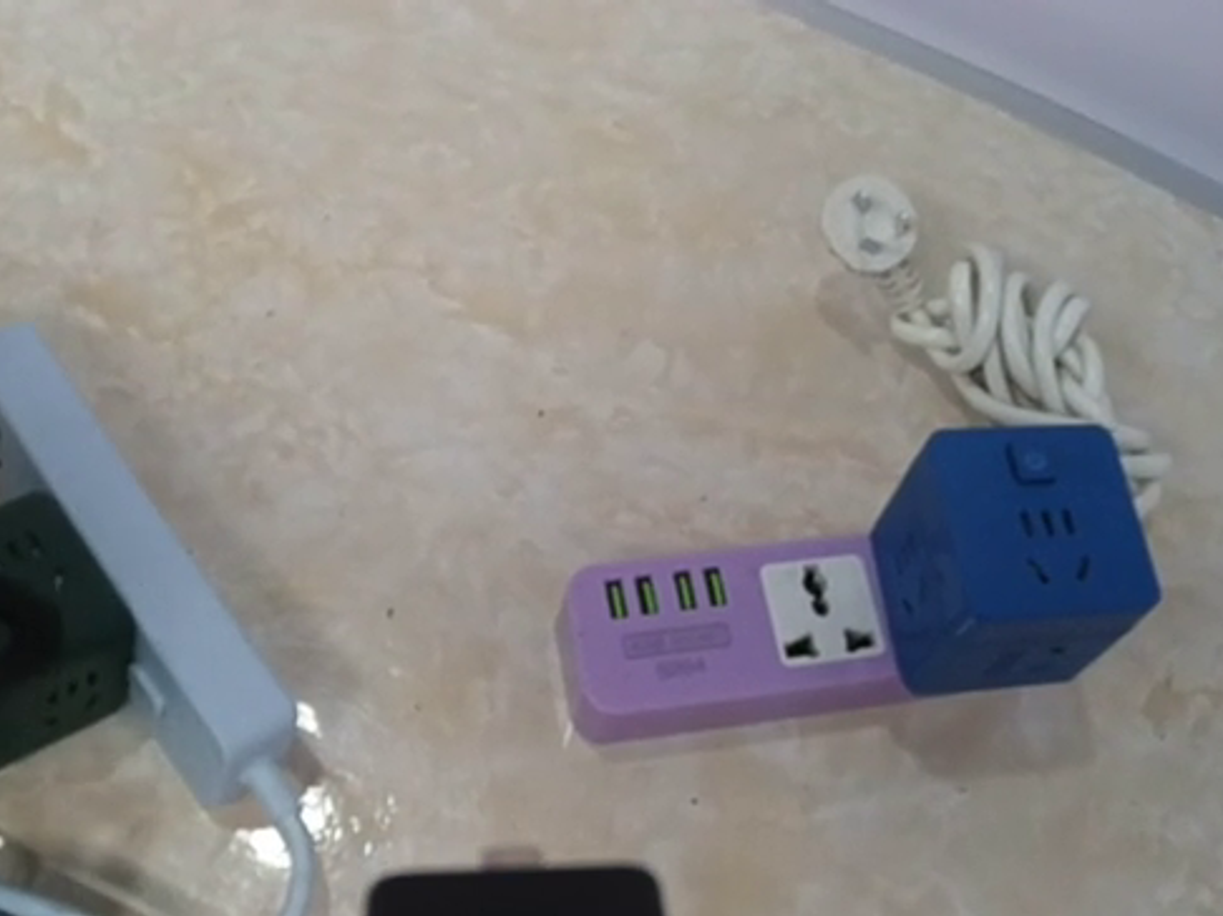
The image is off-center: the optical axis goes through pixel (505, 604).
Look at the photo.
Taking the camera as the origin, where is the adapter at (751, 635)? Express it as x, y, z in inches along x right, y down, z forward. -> (2.9, 0.4, 15.1)
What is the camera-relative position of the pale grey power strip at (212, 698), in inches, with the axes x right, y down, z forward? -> (-3.2, 1.0, 13.8)
